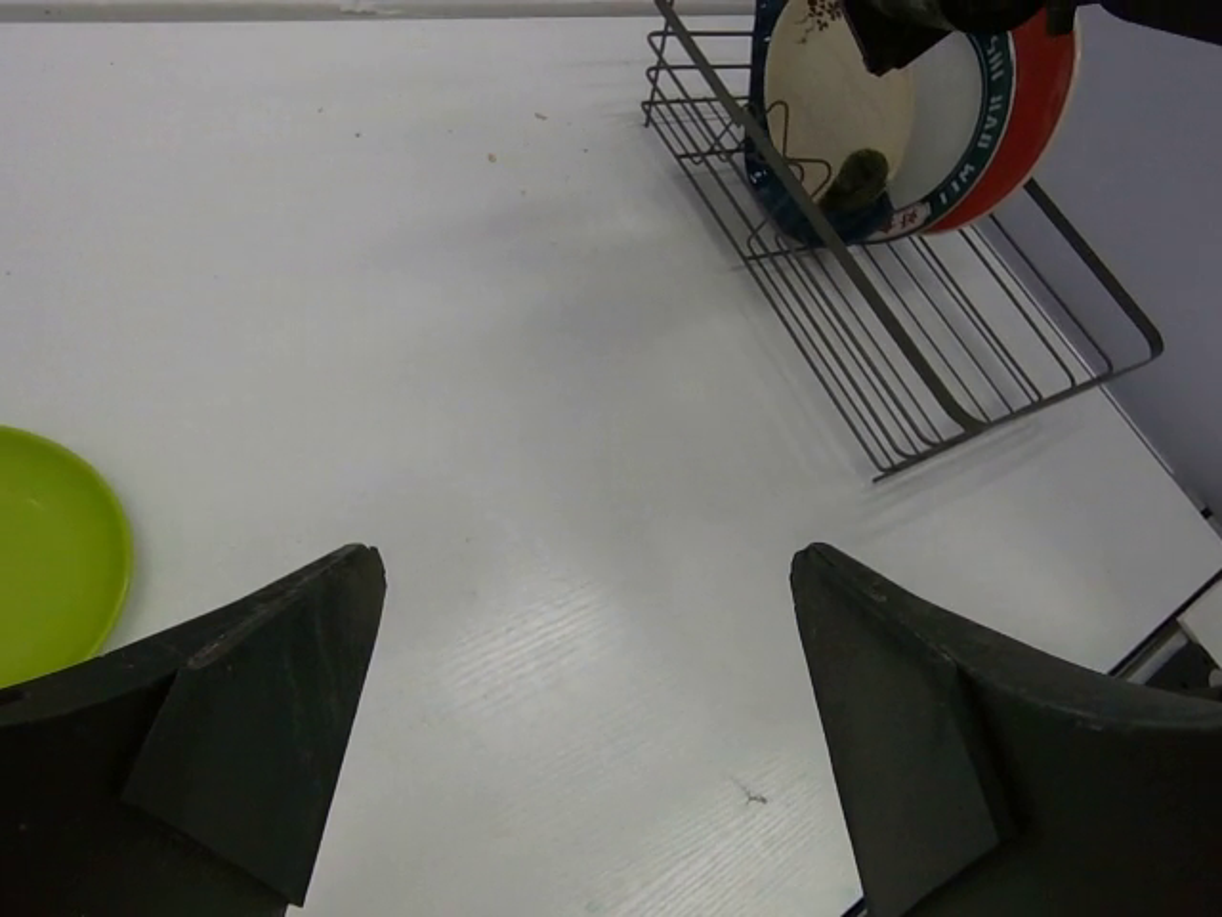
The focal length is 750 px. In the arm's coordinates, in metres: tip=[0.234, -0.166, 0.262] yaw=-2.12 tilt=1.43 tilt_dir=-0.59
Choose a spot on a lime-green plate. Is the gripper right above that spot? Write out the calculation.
Lime-green plate: at (65, 535)
Going straight down, the gripper lands at: (434, 760)
Error right in the picture ≈ -0.181 m
Error up in the picture ≈ 0.087 m
Picture right, in the arm's axes = (cos(yaw), sin(yaw)) = (cos(-2.12), sin(-2.12)) = (-0.522, -0.853)
Picture up, in the arm's axes = (-sin(yaw), cos(yaw)) = (0.853, -0.522)
Move = error right * picture right + error up * picture up = -0.181 * (-0.522, -0.853) + 0.087 * (0.853, -0.522) = (0.169, 0.109) m
Goal = tip + move = (0.234, -0.166) + (0.169, 0.109) = (0.403, -0.057) m
Length of the move = sqrt(0.169^2 + 0.109^2) = 0.201 m
Lined up (within 0.02 m)? 0.201 >= 0.02, so no
